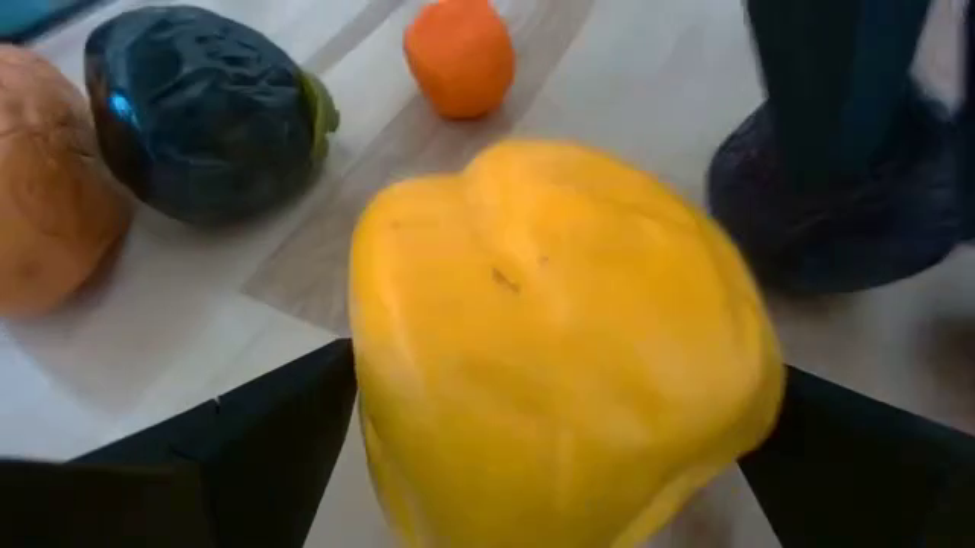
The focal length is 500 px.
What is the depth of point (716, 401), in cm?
6.3
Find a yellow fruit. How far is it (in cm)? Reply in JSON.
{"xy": [570, 363], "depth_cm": 6.4}
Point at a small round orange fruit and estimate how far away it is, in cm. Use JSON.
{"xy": [459, 46], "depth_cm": 16.9}
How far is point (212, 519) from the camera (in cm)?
6.1
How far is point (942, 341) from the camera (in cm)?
13.1
